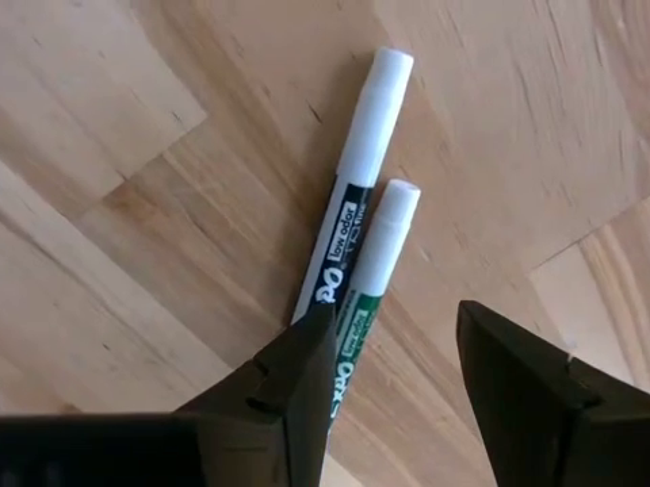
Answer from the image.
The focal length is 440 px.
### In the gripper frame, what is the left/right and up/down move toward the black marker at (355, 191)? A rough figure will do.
left: 11 mm / up: 30 mm

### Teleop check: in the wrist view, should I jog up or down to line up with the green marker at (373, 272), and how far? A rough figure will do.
up: 7 mm

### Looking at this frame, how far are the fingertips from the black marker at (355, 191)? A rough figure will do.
33 mm

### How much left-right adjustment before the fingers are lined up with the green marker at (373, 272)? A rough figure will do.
left: 7 mm

